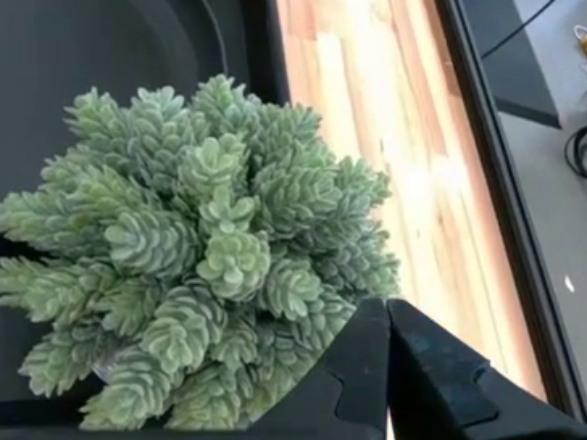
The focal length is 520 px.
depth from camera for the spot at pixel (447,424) about 64mm
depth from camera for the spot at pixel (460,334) about 364mm
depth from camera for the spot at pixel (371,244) about 197mm
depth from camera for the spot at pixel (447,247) about 397mm
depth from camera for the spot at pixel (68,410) about 242mm
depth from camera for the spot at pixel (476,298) about 386mm
